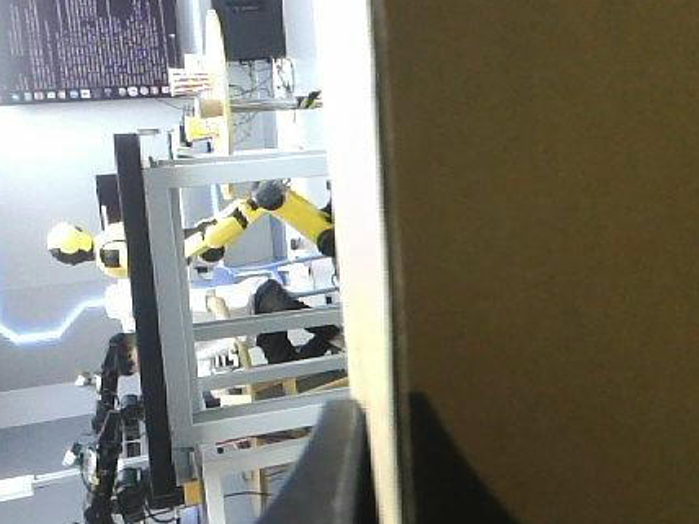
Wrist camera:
the spot at pixel [17, 211] observed depth ... 5.4 m
depth margin the spot at pixel [113, 2] over the spot at pixel [147, 337] ... 3.4 m
camera depth of the spot at pixel [53, 448] ... 5.3 m
distance from camera to the spot at pixel [113, 515] ... 2.1 m
the spot at pixel [17, 211] → the spot at pixel [113, 2] length ... 1.5 m
